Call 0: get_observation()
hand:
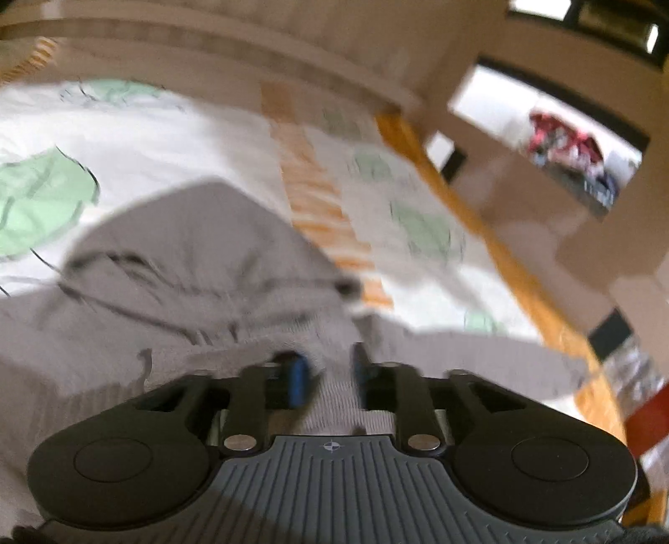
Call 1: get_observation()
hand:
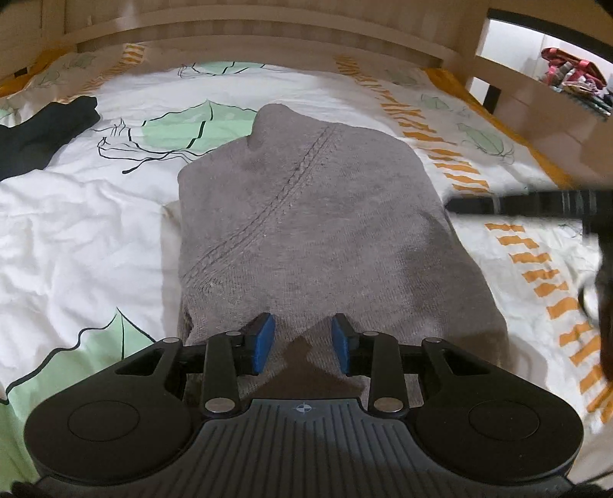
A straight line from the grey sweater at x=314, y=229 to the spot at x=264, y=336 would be 80 mm long.
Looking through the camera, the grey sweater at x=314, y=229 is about 169 mm away.
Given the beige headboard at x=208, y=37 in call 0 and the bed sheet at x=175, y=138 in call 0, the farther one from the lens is the beige headboard.
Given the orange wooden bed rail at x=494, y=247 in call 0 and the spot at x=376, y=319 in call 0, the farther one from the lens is the orange wooden bed rail at x=494, y=247 in call 0.
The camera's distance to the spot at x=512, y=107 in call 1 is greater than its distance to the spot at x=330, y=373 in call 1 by 637 mm.
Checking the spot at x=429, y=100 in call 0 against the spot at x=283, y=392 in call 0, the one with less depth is the spot at x=283, y=392 in call 0.
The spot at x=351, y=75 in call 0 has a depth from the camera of 952 mm.
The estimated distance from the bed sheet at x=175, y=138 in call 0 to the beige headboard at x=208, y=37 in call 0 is 663 mm.
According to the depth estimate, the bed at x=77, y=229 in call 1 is 219 mm from the camera.
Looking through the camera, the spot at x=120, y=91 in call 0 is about 452 mm away.
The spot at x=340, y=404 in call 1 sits 62 mm from the camera.
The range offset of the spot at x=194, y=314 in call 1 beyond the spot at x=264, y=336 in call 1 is 27 mm.
